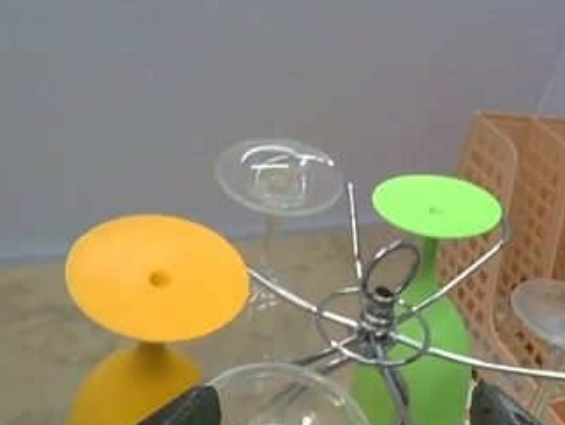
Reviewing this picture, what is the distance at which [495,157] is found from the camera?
709 millimetres

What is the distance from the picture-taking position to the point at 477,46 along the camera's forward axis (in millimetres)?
964

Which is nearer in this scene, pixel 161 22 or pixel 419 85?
pixel 161 22

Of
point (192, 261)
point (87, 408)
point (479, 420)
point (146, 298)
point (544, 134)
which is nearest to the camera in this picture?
point (479, 420)

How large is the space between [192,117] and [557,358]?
60.9 cm

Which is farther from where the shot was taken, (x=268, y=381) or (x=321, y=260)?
(x=321, y=260)

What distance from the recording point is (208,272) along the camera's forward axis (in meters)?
0.306

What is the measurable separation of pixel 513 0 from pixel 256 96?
0.392 m

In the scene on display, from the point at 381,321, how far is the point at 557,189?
493 mm

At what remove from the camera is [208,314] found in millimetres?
288

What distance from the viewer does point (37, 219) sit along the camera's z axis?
828 mm

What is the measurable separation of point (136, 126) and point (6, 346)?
276mm

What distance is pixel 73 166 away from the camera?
81.0cm

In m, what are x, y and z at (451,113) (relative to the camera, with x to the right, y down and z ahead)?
(0.253, -0.146, 1.016)

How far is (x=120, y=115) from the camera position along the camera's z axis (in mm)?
800

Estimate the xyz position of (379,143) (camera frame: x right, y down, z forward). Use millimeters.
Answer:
(140, -97, 985)

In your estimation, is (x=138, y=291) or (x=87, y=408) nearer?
(x=138, y=291)

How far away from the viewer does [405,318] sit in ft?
1.102

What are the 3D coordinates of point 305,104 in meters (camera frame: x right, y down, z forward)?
(0.032, -0.135, 0.896)

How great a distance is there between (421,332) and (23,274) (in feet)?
1.874

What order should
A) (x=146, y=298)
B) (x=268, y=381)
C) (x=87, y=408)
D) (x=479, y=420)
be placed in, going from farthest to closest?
(x=87, y=408), (x=146, y=298), (x=268, y=381), (x=479, y=420)

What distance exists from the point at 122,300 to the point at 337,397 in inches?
3.85

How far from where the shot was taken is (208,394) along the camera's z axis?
0.456ft
